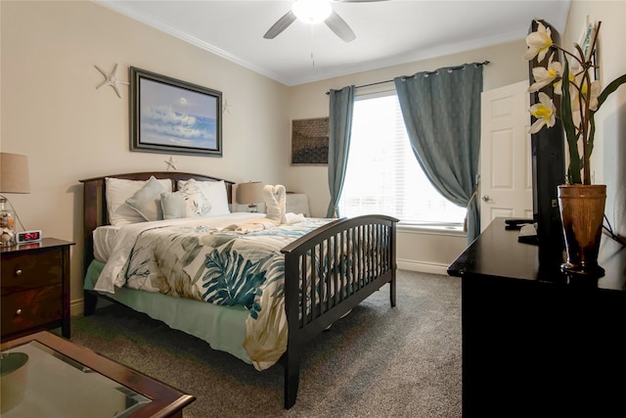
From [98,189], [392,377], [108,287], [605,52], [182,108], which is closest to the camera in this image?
[605,52]

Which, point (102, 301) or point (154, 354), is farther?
point (102, 301)

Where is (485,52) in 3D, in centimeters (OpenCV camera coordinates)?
(193, -175, 370)

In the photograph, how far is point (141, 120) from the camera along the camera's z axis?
320 cm

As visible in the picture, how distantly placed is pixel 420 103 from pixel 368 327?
2794 mm

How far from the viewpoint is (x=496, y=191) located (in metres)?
3.32

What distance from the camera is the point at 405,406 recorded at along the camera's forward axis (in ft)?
5.27

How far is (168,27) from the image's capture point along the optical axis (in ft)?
11.0

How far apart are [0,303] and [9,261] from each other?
0.83 ft

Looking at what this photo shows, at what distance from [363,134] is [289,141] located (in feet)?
4.01

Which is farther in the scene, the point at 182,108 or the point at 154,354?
the point at 182,108

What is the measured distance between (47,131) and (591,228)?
3.33m

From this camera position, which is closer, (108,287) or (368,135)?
(108,287)

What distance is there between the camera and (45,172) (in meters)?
2.58

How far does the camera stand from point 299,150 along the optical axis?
16.6 feet

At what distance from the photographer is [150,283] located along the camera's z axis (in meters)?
2.24

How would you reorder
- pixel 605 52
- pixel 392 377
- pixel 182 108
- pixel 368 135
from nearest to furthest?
pixel 605 52 → pixel 392 377 → pixel 182 108 → pixel 368 135

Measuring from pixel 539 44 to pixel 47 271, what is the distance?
2870mm

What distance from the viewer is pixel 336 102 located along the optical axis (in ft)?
15.3

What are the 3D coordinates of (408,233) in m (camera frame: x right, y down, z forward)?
(1.21, 0.31, 4.20)

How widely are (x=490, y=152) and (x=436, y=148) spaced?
68 centimetres

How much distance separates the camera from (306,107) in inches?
197

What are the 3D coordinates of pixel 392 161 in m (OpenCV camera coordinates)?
(1.06, -0.64, 4.39)
